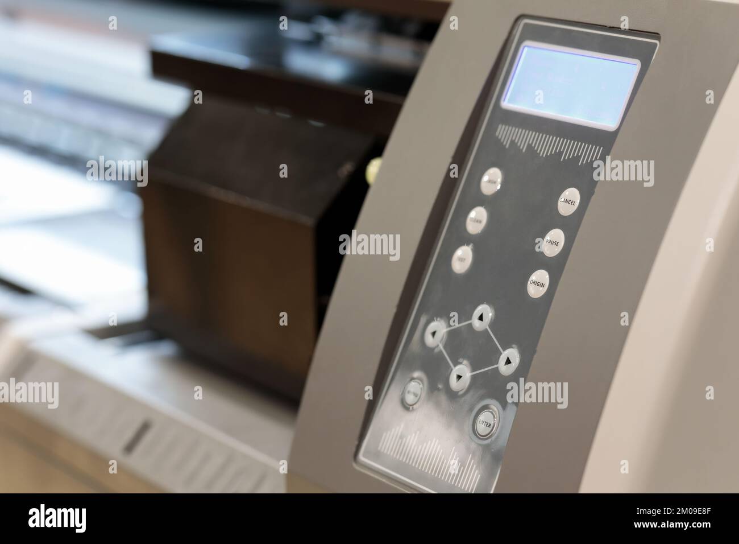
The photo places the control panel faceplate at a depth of 70.5 centimeters.
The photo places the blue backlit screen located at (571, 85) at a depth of 69.4 centimeters.
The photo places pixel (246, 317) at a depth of 100.5 centimeters.
